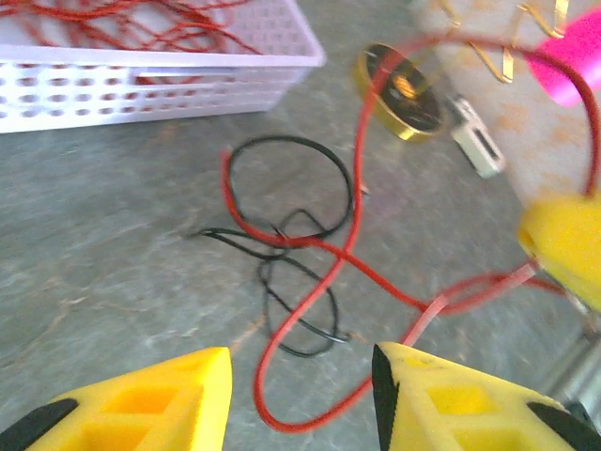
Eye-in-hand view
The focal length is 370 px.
1. gap between jaw tips and the white basket at pixel x=53, y=86? No need to be exact.
About 22 centimetres
